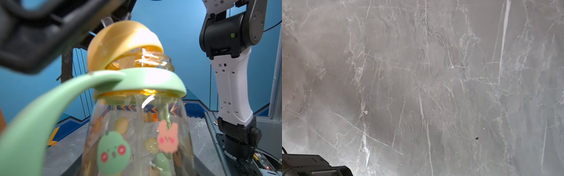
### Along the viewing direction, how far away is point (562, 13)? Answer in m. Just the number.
0.442

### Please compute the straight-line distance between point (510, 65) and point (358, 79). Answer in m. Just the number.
0.235

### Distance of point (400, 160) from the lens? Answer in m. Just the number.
0.392

